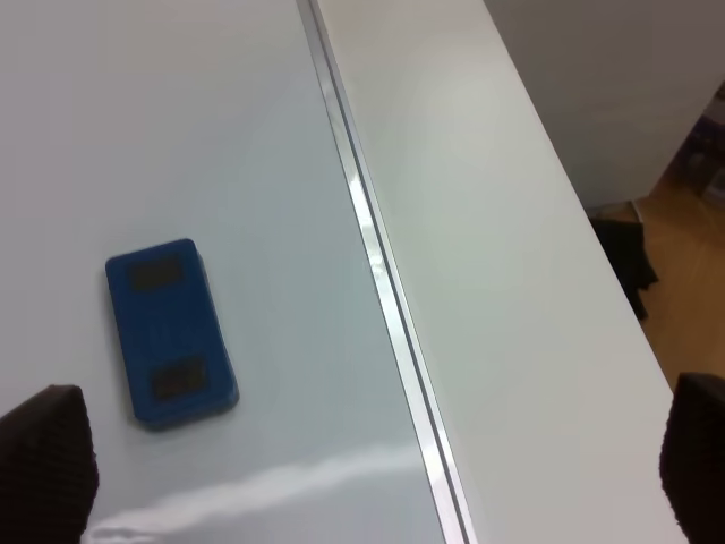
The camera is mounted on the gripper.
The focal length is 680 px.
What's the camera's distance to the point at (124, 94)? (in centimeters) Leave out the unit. 53.3
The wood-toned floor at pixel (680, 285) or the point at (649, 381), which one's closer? point at (649, 381)
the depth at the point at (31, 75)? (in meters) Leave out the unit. 0.543
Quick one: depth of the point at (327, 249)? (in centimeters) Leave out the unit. 46.3
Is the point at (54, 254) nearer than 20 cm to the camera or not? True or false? False.
